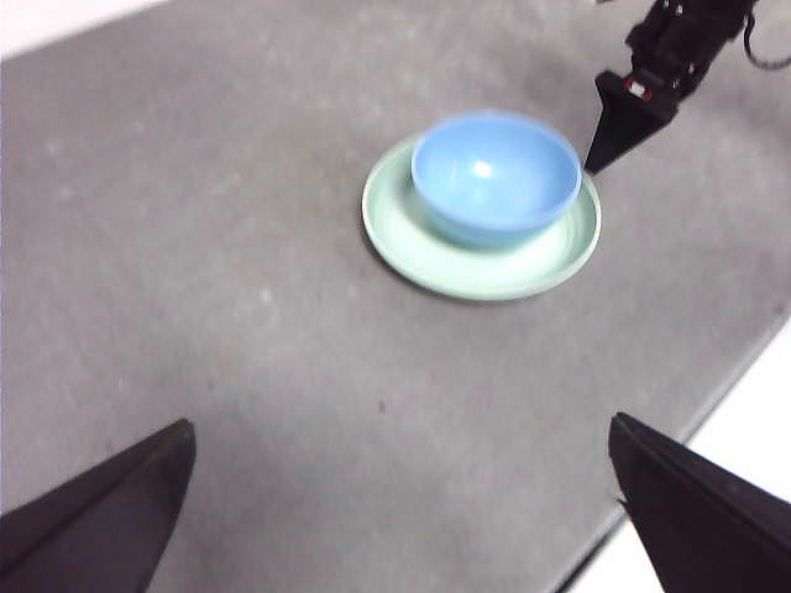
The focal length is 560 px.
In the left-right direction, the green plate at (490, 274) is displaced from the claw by 67 mm right.
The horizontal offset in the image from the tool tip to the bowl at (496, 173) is 81 mm right.
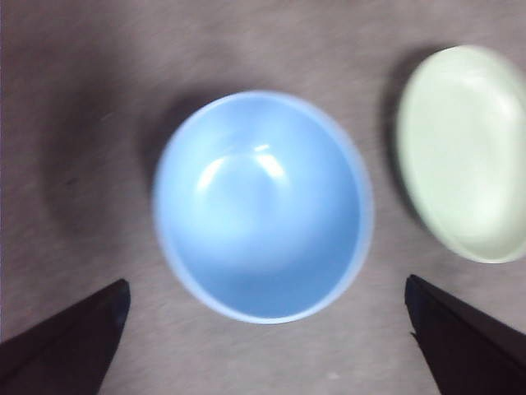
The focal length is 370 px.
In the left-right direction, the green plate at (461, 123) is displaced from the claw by 181 mm right.
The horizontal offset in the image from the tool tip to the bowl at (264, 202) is 5 mm left.
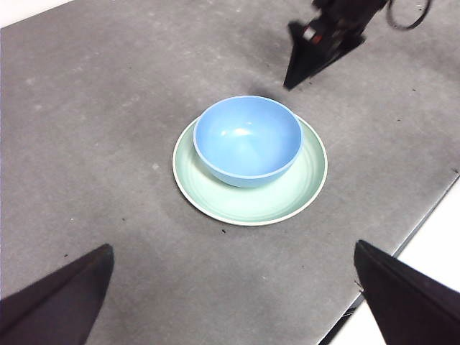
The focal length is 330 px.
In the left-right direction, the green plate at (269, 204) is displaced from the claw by 41 mm right.
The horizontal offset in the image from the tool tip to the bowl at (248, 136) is 17 mm right.
